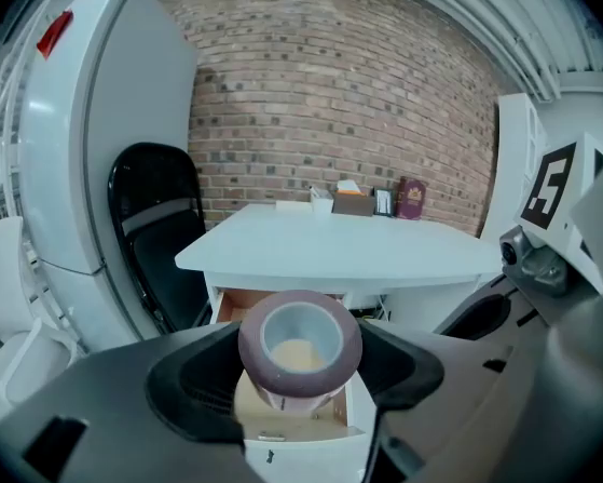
What distance separates the spot at (416, 339) from the spot at (285, 319)? Answer in inches.
=> 3.1 in
What distance separates the black chair at pixel (156, 227) from the spot at (383, 224)? Answer in inches.
=> 32.1 in
What distance separates the spot at (266, 252) from the spot at (189, 266)? Answer in inches.
=> 5.5 in
